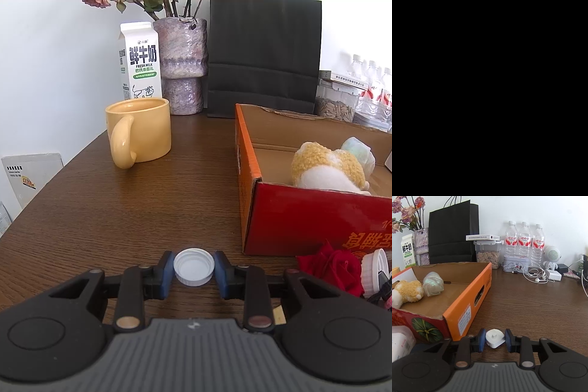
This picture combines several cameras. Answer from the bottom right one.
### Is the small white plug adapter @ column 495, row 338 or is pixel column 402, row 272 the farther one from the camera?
Pixel column 402, row 272 is further.

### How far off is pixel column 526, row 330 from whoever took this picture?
Pixel column 526, row 330 sits about 18.1 centimetres away.

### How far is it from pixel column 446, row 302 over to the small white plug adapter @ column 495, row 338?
About 16.9 centimetres, straight-line.

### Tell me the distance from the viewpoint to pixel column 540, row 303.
I'd say 25.0 centimetres.

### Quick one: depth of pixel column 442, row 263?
Around 32.0 centimetres.

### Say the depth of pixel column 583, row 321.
Estimated at 18.8 centimetres.

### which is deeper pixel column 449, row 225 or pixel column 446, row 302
I think pixel column 449, row 225.

